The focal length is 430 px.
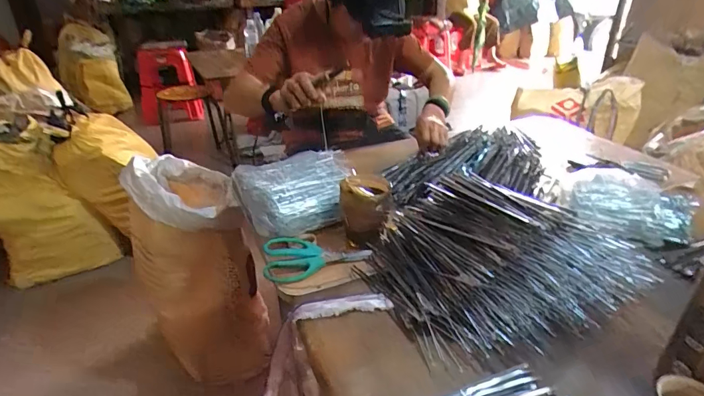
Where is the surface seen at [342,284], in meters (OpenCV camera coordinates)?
(-0.015, 0.131, 0.658)

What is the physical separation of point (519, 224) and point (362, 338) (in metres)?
0.259

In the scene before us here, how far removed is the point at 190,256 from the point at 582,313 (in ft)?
2.780

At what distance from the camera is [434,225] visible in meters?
0.642

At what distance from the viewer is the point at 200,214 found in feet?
3.218

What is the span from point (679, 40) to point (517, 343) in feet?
8.261

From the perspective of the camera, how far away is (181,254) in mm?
1055

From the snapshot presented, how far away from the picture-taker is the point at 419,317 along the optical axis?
1.829 feet

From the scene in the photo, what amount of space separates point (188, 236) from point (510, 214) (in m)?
0.773

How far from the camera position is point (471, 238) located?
591 millimetres

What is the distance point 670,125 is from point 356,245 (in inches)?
49.63

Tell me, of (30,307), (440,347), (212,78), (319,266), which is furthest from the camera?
(212,78)

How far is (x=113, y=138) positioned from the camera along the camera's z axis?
4.378 ft

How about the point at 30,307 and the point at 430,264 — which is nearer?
the point at 430,264

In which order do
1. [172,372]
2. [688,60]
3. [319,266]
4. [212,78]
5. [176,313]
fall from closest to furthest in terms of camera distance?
[319,266], [176,313], [172,372], [212,78], [688,60]

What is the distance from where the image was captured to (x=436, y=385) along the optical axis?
50.1 centimetres

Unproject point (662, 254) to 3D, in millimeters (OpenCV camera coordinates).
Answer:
(511, 92, 711)

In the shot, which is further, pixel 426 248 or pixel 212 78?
pixel 212 78

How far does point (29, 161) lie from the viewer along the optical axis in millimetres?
1318

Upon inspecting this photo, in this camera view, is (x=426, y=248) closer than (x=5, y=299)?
Yes

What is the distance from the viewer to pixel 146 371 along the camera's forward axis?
1.253 meters

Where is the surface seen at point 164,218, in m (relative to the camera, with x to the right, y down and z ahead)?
(-0.415, 0.046, 0.956)

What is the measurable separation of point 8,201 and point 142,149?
0.433 metres
